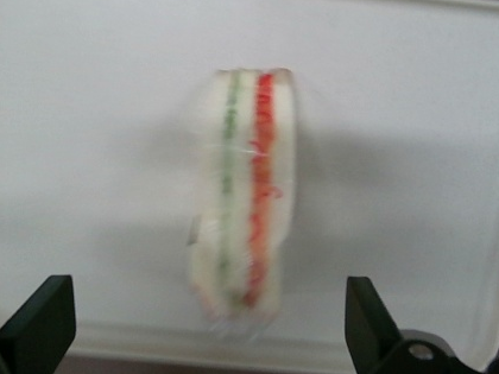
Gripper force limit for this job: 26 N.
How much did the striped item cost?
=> Can't tell from the photo.
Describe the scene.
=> A blurry, wrapped item that looks like a sandwich, with pale layers and green and red stripes, sits against a plain whitish surface. Two dark gripper fingers are visible at the lower left and lower right.
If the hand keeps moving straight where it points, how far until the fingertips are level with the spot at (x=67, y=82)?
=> 145 millimeters
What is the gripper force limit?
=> 26 N.
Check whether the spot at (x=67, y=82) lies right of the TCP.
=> No
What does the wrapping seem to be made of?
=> Clear plastic, it seems.
